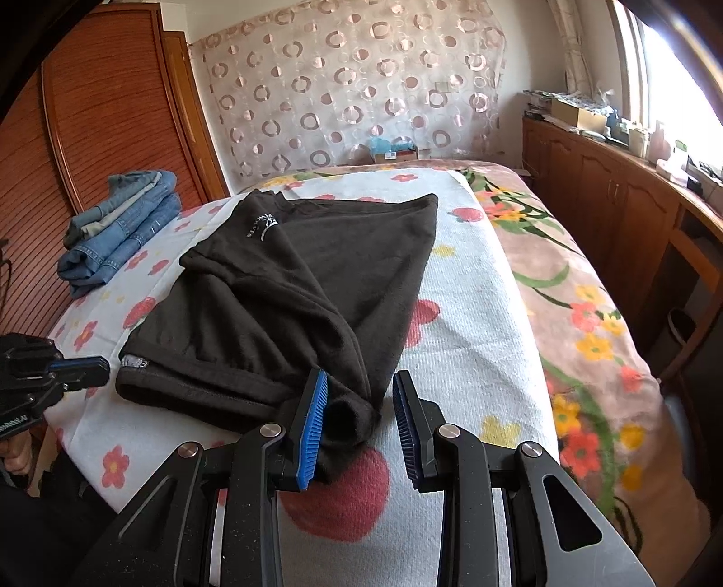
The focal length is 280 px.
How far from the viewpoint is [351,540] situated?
9.1 centimetres

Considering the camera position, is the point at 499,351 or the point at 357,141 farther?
the point at 357,141

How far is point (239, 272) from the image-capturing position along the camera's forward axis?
21.5 cm

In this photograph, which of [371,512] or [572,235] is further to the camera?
[572,235]

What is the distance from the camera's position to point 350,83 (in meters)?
1.643

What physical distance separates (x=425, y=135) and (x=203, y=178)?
5.401 feet

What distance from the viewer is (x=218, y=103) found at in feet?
5.685

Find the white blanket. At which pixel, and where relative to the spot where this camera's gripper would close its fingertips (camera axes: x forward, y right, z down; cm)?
(479, 361), offset (1.6, 6.5, -0.8)

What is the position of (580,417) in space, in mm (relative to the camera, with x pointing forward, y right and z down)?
(347, 377, 182)

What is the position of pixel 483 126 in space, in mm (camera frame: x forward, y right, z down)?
(1737, 979, -1456)

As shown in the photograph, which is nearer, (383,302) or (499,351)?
(499,351)

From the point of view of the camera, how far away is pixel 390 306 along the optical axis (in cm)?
17.8

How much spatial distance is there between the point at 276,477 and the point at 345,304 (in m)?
0.136

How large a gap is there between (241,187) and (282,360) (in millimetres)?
2700

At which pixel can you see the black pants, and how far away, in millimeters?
[289,298], 178 millimeters

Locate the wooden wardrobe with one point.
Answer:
(113, 112)

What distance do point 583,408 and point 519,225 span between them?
0.660m

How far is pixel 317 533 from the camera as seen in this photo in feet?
0.312

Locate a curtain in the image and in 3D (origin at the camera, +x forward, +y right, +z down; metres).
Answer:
(353, 81), at (1.625, -0.047, -1.734)

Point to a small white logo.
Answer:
(265, 225)

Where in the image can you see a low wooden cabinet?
[610, 185]

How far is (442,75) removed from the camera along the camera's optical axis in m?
1.506

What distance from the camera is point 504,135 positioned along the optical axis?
175.2cm
